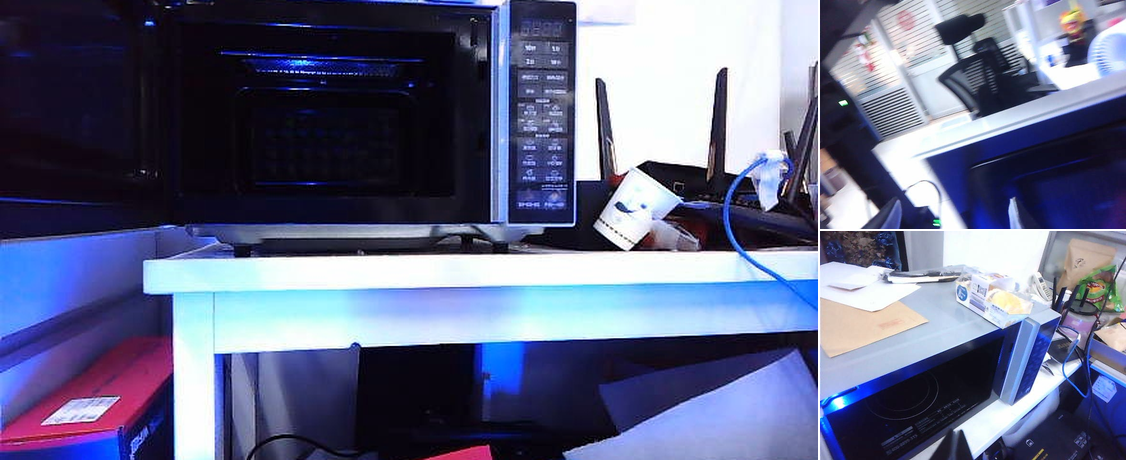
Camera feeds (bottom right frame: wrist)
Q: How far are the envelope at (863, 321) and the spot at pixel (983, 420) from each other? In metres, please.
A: 0.355
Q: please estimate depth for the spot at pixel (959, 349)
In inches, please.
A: 12.7
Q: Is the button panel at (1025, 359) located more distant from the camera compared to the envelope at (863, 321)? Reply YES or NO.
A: YES.
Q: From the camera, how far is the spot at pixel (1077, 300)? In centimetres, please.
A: 94.9
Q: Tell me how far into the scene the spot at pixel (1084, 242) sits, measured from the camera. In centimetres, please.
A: 99.9
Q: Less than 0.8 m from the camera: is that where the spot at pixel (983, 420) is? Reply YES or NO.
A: YES.
